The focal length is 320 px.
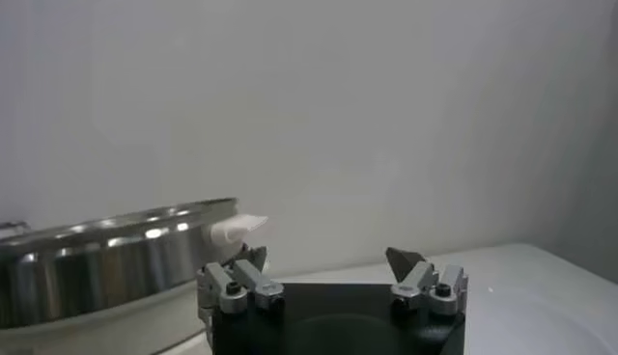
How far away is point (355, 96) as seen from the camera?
0.680 metres

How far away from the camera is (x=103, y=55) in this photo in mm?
651

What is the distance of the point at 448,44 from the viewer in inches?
26.07

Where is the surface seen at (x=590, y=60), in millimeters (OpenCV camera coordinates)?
(561, -240, 634)

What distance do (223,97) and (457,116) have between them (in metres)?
0.500

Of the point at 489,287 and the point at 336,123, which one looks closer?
the point at 489,287

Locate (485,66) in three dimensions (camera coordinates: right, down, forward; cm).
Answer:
(36.3, -23.7, 66.0)

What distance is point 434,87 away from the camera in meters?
0.674

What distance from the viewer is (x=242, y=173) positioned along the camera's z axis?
70.5 centimetres

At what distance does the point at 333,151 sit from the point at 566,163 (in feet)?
1.597

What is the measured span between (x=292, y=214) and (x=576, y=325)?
51.5 cm

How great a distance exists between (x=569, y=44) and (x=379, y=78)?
0.386m

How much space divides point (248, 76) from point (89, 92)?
342 mm

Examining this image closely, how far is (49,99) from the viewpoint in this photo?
2.200 feet

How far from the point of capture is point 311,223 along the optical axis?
2.376ft

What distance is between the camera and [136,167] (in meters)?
0.693

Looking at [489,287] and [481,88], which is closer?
[489,287]

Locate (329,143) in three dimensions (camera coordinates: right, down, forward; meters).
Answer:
(0.038, -0.079, 0.701)

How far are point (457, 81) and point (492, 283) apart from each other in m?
0.407

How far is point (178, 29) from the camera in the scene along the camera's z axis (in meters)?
0.640
